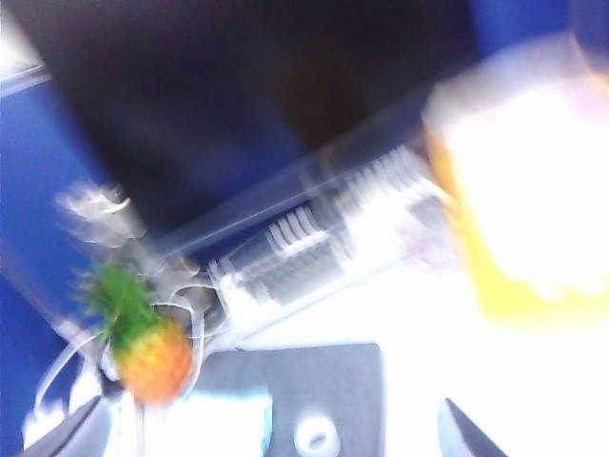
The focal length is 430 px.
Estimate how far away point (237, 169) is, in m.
0.61
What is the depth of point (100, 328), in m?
0.55
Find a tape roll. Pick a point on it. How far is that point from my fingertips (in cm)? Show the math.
Where the fingertips would meet: pixel (270, 402), depth ≈ 9.5 cm
Tape roll: pixel (316, 437), depth ≈ 46.1 cm
Forward = object depth - fingertip depth = 46.1 - 9.5 = 36.6 cm
Right of the fingertips ≈ 1.3 cm
Down from the fingertips ≈ 18.3 cm
Distance = √(forward² + right² + down²) = √(36.6² + 1.3² + 18.3²) = 40.9 cm
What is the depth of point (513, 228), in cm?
43.9
